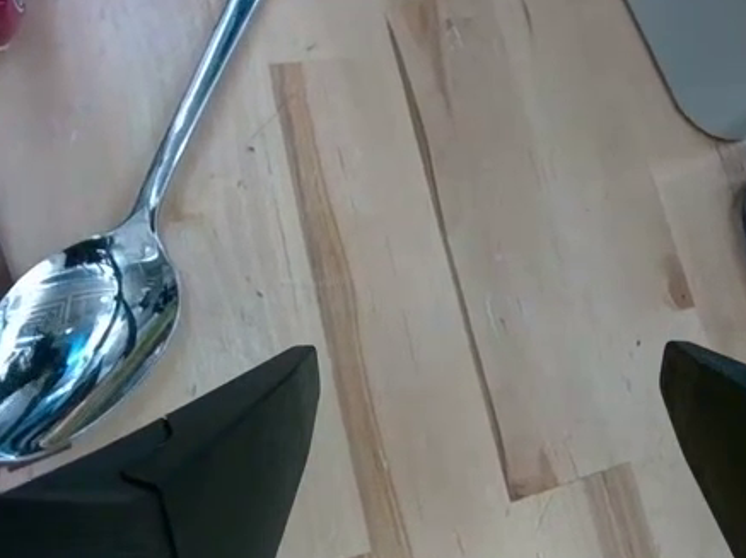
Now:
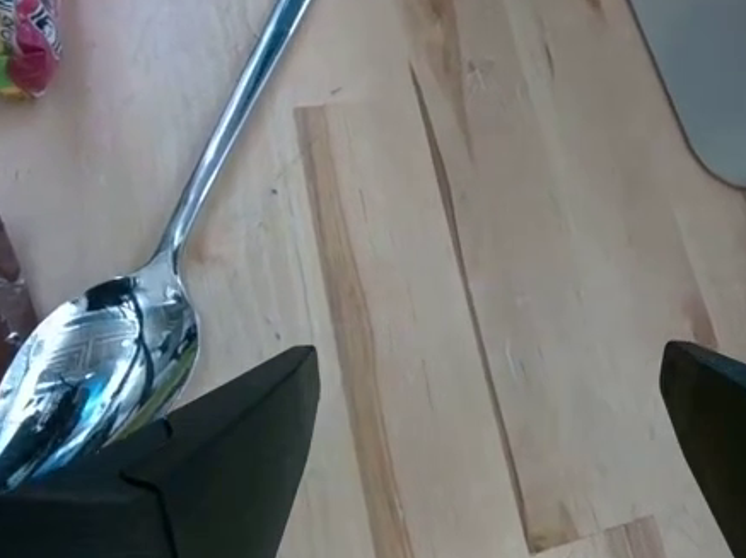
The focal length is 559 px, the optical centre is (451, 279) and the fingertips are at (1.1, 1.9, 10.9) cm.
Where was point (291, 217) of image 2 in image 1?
[270, 175]
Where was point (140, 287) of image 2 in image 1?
[117, 245]
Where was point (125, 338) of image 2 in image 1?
[104, 295]
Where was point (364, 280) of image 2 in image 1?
[344, 238]
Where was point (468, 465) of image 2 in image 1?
[450, 417]
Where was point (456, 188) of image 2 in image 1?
[434, 145]
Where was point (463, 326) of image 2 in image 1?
[443, 282]
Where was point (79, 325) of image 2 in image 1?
[57, 282]
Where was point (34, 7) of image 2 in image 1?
out of view
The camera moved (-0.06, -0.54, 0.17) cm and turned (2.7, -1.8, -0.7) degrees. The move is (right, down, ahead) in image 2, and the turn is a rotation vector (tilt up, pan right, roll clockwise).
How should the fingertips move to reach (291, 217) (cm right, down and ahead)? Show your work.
Same point in image 1: (270, 175)
Lens distortion: small
Without the rotation = (270, 175) rotated by (-2.7, 1.8, 0.7) degrees = (292, 201)
Parallax in y = 201 - 217 = -16 px
Pixels from centre = 201 - 279 = -78 px
Depth = (focal length × move down - pixels from centre × move ahead) / parallax = (559 × (-0.54) - (-78) × 0.17) / (-16) = (-301.86 - (-13.26)) / (-16) = -288.6 / (-16) = 18.0 cm
Right of the camera = (x - centre x) × depth / focal length = (291 - 451) × 18.0 / 559 = -5.2 cm
Down from the camera = (y - centre y) × depth / focal length = (217 - 279) × 18.0 / 559 = -2.0 cm
From the fingertips = (right, down, depth) - fingertips = (-5.2, -2.0, 18.0) - (1.1, 1.9, 10.9) = (-6.3, -3.9, 7.1) cm
Between the fingers? no
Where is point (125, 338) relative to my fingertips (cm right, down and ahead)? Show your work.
Same point in image 1: (104, 295)
Lens distortion: small
Without the rotation = (104, 295) rotated by (-2.7, 1.8, 0.7) degrees = (127, 317)
Parallax in y = 317 - 338 = -21 px
Pixels from centre = 317 - 279 = 38 px
Depth = (focal length × move down - pixels from centre × move ahead) / parallax = (559 × (-0.54) - 38 × 0.17) / (-21) = (-301.86 - 6.46) / (-21) = -308.32 / (-21) = 14.7 cm
Right of the camera = (x - centre x) × depth / focal length = (125 - 451) × 14.7 / 559 = -8.6 cm
Down from the camera = (y - centre y) × depth / focal length = (338 - 279) × 14.7 / 559 = 1.6 cm
From the fingertips = (right, down, depth) - fingertips = (-8.6, 1.6, 14.7) - (1.1, 1.9, 10.9) = (-9.7, -0.3, 3.8) cm
Between the fingers? no
